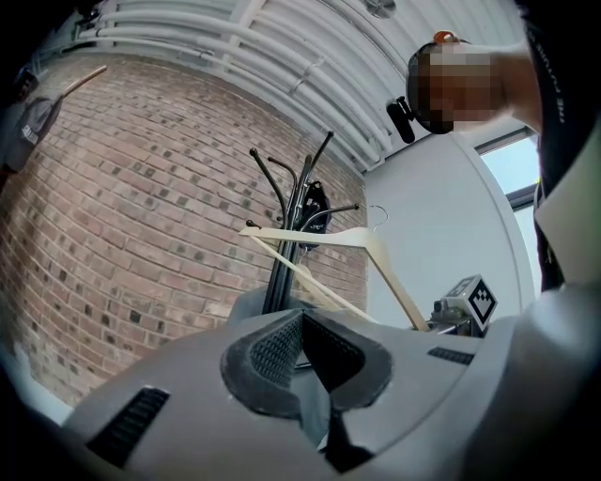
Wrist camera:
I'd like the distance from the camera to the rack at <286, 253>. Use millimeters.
368mm
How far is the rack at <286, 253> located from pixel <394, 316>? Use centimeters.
100.7cm
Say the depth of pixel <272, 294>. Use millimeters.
319mm
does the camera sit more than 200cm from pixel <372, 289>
no
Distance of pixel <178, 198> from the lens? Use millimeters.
462mm
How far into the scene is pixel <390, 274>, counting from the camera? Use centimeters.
21.7cm
